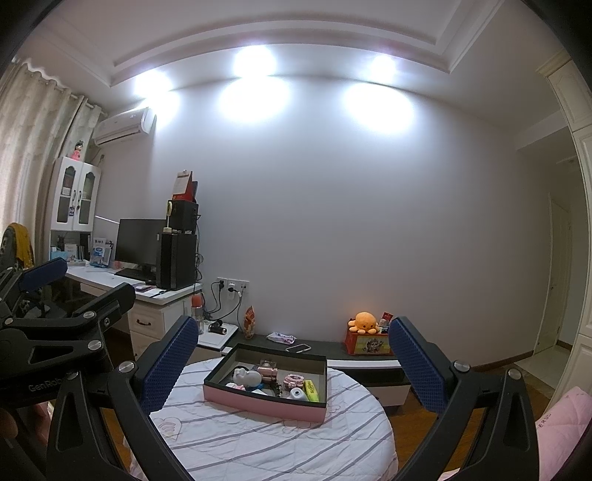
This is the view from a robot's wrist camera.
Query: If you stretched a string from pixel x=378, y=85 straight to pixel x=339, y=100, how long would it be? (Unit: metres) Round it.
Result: 0.4
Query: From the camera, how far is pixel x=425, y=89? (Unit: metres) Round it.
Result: 1.4
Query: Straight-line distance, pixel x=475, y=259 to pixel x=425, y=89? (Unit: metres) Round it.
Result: 1.5
